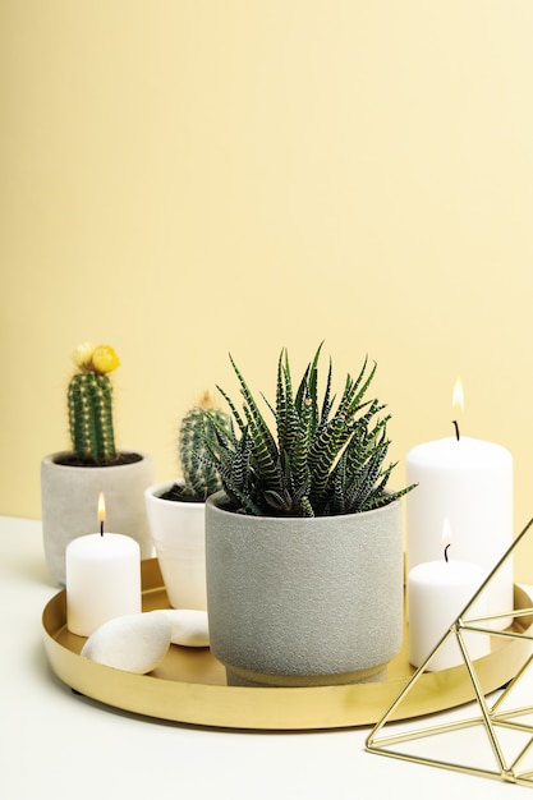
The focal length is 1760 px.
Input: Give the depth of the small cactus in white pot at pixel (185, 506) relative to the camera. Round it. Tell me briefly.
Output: 115 centimetres or so.
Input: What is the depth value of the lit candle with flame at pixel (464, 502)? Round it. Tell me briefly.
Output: The camera is 109 centimetres from the lit candle with flame at pixel (464, 502).
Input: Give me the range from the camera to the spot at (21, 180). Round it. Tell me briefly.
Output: It's 155 centimetres away.
